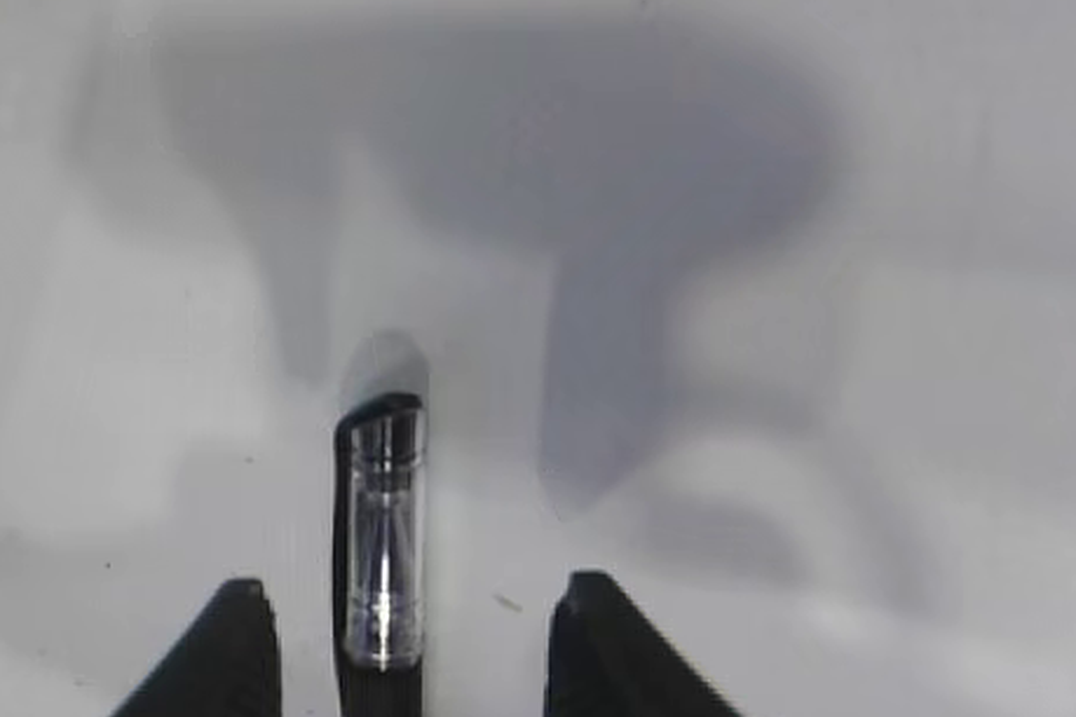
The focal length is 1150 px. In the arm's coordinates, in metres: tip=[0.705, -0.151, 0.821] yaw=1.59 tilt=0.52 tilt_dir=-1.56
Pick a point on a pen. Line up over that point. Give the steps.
Pen: at (380, 436)
Spot straight below the gripper: (512, 489)
Offset right in the image: about -0.016 m
Offset up in the image: about 0.006 m
Image right, in the arm's axes = (cos(yaw), sin(yaw)) = (cos(1.59), sin(1.59)) = (-0.019, 1.000)
Image up, in the arm's axes = (-sin(yaw), cos(yaw)) = (-1.000, -0.019)
Move = offset right * image right + offset up * image up = -0.016 * (-0.019, 1.000) + 0.006 * (-1.000, -0.019) = (-0.006, -0.016) m
New position = tip + move = (0.705, -0.151) + (-0.006, -0.016) = (0.699, -0.167) m
Length of the move = sqrt((-0.006)^2 + (-0.016)^2) = 0.017 m
Lined up already (within 0.02 m)? 0.017 < 0.02, so yes
